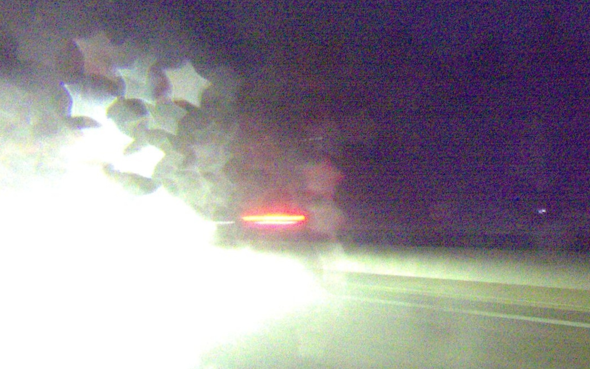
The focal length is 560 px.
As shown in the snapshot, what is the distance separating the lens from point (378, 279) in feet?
37.8

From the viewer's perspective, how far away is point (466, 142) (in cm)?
3560

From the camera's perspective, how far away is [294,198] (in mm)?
37980

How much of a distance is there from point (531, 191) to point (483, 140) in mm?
4415

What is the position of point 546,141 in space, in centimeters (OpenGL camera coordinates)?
(1698, 286, -3628)

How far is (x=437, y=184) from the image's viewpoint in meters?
37.5

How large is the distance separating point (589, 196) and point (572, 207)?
42.3 inches

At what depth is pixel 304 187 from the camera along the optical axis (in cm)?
3776

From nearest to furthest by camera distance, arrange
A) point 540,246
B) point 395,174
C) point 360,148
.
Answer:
point 540,246
point 395,174
point 360,148

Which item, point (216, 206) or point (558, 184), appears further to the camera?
point (216, 206)

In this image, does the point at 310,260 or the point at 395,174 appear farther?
the point at 395,174

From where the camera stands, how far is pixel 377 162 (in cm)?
4255

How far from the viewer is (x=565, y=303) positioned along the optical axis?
28.1 ft

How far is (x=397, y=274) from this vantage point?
11.2 m

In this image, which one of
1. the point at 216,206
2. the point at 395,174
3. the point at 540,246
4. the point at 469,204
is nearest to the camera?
the point at 540,246

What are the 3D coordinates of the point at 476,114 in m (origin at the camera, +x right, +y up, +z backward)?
(11.69, 4.36, -35.11)

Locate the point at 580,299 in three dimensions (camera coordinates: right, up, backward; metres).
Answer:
(4.53, -1.77, -8.39)

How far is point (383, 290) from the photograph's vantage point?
1122 centimetres

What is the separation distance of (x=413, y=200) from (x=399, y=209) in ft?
4.17

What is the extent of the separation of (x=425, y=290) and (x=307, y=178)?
90.0ft

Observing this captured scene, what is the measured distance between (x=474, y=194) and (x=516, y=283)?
2755 cm

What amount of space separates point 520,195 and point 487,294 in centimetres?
2704

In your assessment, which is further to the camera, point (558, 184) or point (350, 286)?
point (558, 184)
